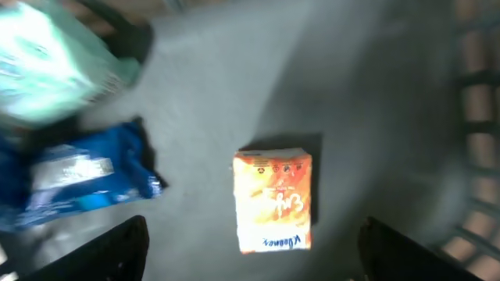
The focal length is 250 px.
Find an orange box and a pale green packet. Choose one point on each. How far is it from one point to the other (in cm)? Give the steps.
Orange box: at (273, 200), depth ≈ 17.1 cm
Pale green packet: at (54, 66), depth ≈ 12.7 cm
Offset in the image plane ≈ 13.8 cm
Depth offset = 17.1 - 12.7 = 4.4 cm
Straight-line distance = √(offset in the image plane² + depth offset²) = √(13.8² + 4.4²) = 14.5 cm
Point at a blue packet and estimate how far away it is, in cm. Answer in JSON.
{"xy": [78, 183], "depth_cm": 16.8}
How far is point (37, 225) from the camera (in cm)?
19.6
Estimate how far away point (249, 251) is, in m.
0.178
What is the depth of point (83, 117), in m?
0.182
